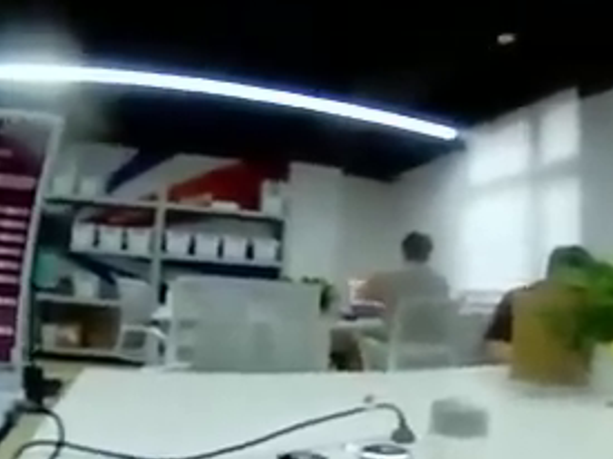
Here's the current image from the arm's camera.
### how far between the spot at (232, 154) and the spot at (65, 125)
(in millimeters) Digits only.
2120

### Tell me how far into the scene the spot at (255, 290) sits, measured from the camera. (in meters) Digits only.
1.714

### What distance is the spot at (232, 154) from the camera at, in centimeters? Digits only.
555.3

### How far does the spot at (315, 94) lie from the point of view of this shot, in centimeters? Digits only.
391.6

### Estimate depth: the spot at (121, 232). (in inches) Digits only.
196.2

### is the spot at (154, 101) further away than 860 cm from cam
no

